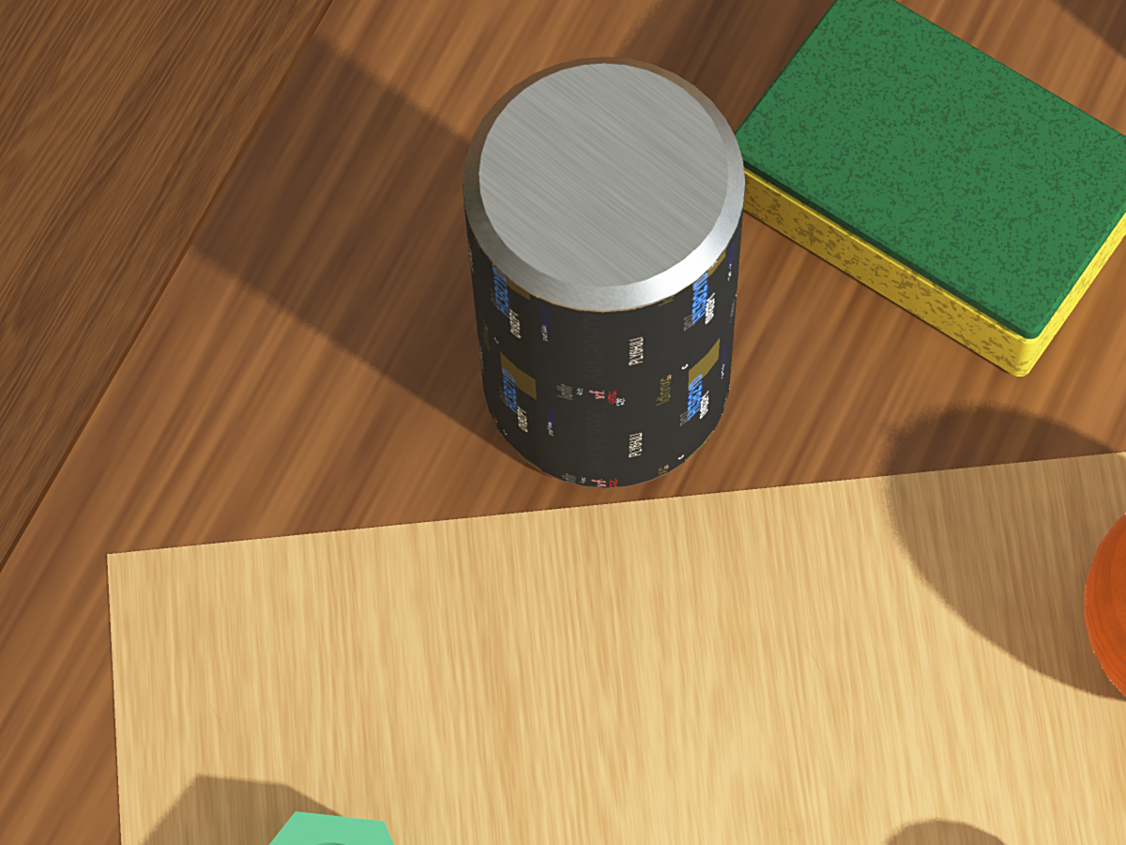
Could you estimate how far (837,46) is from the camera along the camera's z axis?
2.818ft

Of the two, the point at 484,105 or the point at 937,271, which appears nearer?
the point at 937,271

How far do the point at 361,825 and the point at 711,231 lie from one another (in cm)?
17.4

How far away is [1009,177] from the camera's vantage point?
2.766 ft

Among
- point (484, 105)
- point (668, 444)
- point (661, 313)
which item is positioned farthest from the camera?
point (484, 105)

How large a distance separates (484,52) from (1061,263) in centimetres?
17.5

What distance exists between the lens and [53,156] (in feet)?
6.170

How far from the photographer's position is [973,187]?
0.842 m

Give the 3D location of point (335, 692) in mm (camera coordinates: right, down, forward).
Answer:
(-59, 70, 826)

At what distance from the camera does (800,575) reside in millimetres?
835

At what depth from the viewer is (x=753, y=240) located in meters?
0.873

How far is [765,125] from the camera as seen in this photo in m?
0.850

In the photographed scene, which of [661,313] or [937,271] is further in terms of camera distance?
[937,271]

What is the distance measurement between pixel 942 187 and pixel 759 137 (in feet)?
0.164

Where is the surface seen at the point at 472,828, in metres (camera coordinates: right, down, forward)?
(-0.023, 0.103, 0.811)

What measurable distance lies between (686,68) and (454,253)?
85 mm

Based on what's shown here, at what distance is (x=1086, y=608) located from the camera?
79.9 centimetres

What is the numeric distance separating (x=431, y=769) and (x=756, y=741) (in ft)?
0.274

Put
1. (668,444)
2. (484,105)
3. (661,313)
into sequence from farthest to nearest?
(484,105), (668,444), (661,313)

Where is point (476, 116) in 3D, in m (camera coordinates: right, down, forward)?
(-0.024, -0.085, 0.888)

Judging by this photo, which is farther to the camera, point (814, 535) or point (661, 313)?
point (814, 535)

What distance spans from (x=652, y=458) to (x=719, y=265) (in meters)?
0.095

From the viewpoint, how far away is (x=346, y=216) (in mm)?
878
